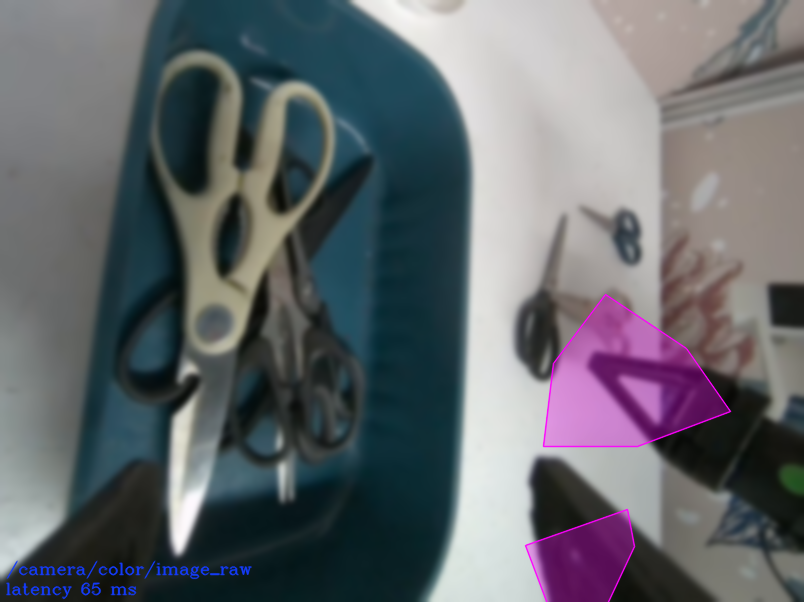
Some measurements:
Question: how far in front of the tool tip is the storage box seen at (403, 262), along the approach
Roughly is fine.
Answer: About 6 in

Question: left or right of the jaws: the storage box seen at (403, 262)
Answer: Right

